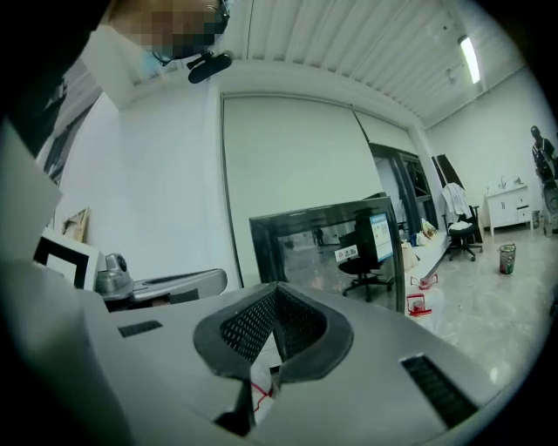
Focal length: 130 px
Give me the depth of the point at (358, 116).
152.6 centimetres
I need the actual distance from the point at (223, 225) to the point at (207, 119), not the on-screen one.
91.2 centimetres
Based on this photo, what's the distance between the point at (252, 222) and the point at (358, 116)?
242.9 centimetres
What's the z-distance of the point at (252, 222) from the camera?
24.7 centimetres
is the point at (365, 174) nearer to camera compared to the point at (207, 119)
no
